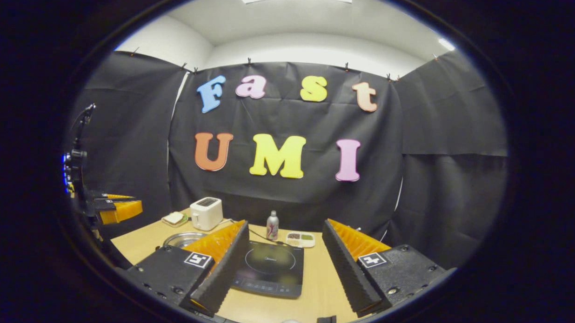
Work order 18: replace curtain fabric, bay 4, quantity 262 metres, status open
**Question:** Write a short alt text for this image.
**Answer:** Gripper over a tabletop with kitchen items, facing a black curtain that reads "Fast UMI".

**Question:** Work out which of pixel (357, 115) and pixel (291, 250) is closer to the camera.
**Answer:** Pixel (291, 250).

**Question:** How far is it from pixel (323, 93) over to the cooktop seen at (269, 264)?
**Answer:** 1249 mm.

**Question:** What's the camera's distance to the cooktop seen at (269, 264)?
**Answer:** 455 mm.

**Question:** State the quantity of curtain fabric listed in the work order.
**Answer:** 262 metres

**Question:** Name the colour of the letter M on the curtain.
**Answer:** Yellow

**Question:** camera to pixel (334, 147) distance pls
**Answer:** 993 mm.

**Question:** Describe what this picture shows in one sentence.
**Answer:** A fisheye view past two black and orange gripper fingers shows a light wooden table with a black cooktop, a white toaster-like appliance and a bottle, in front of dark curtains with colourful letters on them.

